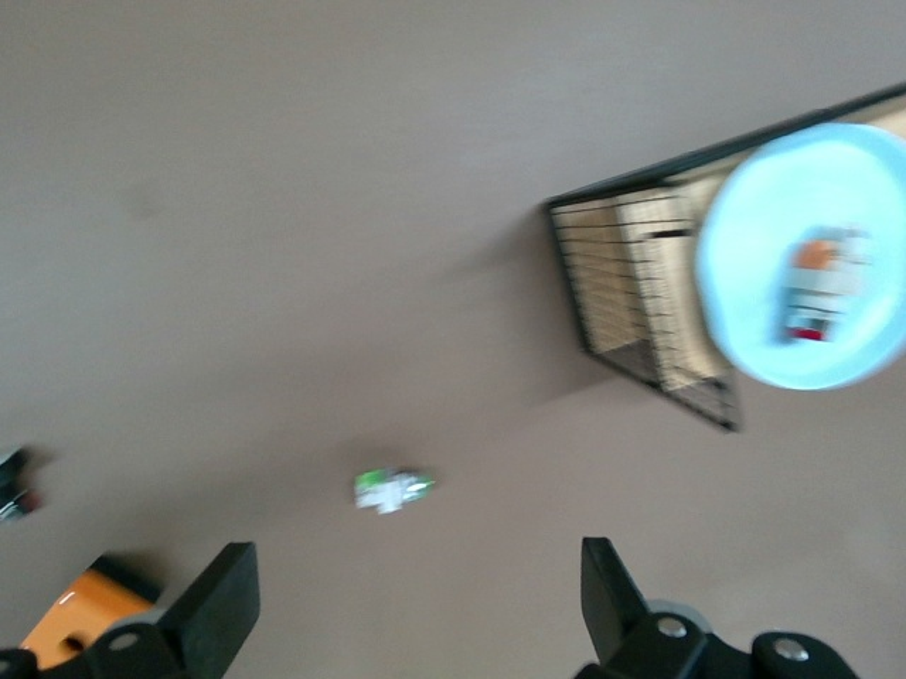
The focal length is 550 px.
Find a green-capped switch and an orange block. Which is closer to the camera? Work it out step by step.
Green-capped switch: pixel (394, 488), depth ≈ 53.0 cm
Orange block: pixel (71, 624), depth ≈ 48.0 cm
Comparison: 48.0 < 53.0
Answer: orange block
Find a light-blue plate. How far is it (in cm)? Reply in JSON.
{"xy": [749, 283], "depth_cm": 38.6}
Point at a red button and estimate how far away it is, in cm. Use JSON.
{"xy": [809, 334], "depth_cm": 39.3}
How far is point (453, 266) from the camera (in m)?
0.528
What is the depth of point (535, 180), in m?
0.522
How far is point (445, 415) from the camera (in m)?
0.556
